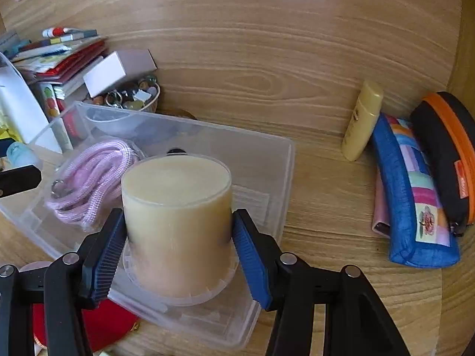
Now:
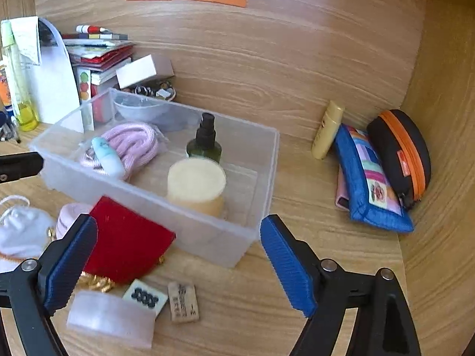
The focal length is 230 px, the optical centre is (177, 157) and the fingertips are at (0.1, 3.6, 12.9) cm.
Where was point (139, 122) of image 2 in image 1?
[115, 139]
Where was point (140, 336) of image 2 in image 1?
out of view
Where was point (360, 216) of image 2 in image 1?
[402, 260]
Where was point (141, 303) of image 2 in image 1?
out of view
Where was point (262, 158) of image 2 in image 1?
[273, 173]
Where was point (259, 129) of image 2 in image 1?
[268, 140]
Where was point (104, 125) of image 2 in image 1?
[81, 143]
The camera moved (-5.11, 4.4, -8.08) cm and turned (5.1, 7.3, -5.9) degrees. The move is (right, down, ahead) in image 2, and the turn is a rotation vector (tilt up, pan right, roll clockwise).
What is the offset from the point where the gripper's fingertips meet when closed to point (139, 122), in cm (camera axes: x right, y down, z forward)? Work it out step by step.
Match in image 1: (115, 139)
Lens distortion: small
Corrected for the turn = (115, 139) rotated by (-5.1, -7.3, 5.9) degrees = (84, 151)
Disparity in x = 84 - 139 = -55 px
Pixels from centre = 84 - 177 = -93 px
Depth = (focal length * move right - pixels from centre * move ahead) / disparity = (230 * (-5.11) - (-93) * (-8.08)) / (-55) = (-1175.3 - 751.44) / (-55) = -1926.74 / (-55) = 35.0 cm
Right of the camera ≈ -5.9 cm
Down from the camera ≈ -5.5 cm
Offset = (right, down, depth) - fingertips = (-5.9, -5.5, 35.0) - (0.1, 3.6, 12.9) = (-6.0, -9.1, 22.1) cm
Between the fingers? no
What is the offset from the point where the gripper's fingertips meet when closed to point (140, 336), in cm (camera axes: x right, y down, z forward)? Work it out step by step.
Match in image 1: out of view, so can't triangulate
Estimated depth ≈ 12.0 cm
Right of the camera ≈ -2.6 cm
Down from the camera ≈ 12.1 cm
Offset = (right, down, depth) - fingertips = (-2.6, 12.1, 12.0) - (0.1, 3.6, 12.9) = (-2.7, 8.5, -0.9) cm
Between the fingers? no
